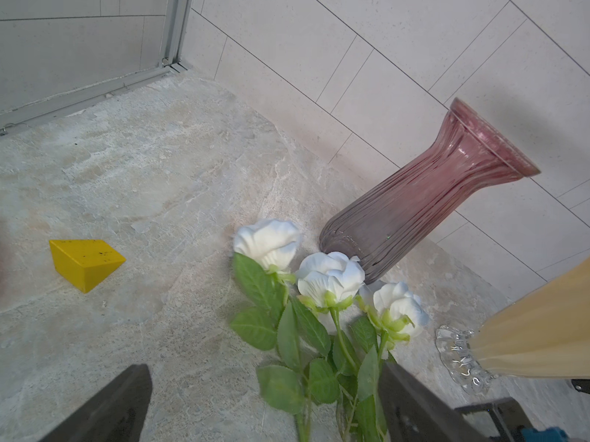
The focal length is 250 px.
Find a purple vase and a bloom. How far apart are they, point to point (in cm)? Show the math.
Purple vase: pixel (471, 160), depth ≈ 23.2 cm
Bloom: pixel (269, 240), depth ≈ 23.7 cm
Difference in the image plane ≈ 20.2 cm
Depth difference = 23.7 - 23.2 = 0.5 cm
Total distance = √(difference in the image plane² + depth difference²) = √(20.2² + 0.5²) = 20.2 cm
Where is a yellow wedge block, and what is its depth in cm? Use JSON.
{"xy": [87, 260], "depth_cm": 17.5}
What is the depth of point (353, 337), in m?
0.285
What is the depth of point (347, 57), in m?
0.443
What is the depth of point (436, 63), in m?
0.431
